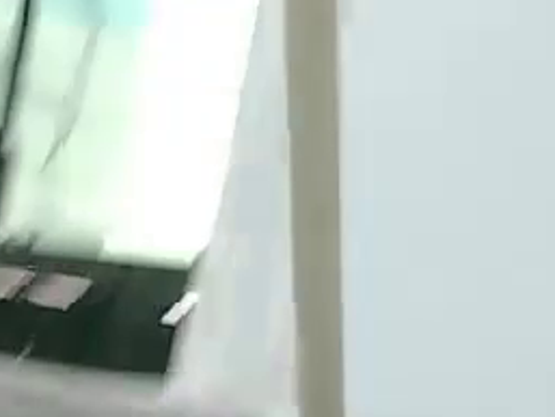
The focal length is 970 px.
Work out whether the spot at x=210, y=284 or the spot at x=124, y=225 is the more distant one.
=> the spot at x=124, y=225
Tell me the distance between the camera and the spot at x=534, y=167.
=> roughly 52.7 cm
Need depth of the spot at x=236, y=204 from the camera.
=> roughly 60.9 cm
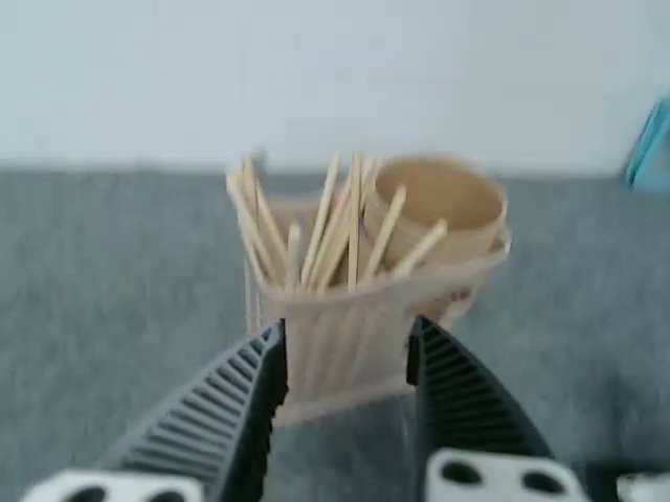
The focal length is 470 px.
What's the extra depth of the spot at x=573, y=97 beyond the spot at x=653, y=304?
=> roughly 9.7 cm
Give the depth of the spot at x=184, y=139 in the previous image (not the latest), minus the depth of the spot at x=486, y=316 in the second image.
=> 30.5 cm
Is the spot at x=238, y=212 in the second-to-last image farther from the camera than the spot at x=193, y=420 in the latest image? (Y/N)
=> Y
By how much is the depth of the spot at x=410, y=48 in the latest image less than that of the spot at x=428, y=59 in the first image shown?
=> 10.1 cm
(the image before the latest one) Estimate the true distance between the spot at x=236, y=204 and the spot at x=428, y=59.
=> roughly 14.6 cm
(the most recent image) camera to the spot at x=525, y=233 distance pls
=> roughly 47.0 cm
